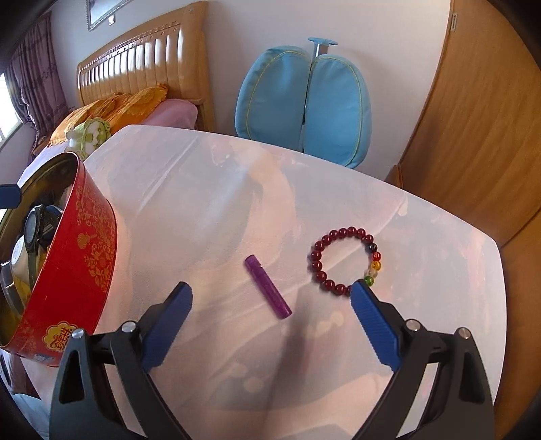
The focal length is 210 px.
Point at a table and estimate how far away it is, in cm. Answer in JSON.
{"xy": [203, 189], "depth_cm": 22.6}
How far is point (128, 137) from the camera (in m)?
0.308
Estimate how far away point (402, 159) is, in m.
0.856
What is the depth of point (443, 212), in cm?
22.3
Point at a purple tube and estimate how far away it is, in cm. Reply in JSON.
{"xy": [268, 287], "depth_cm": 16.0}
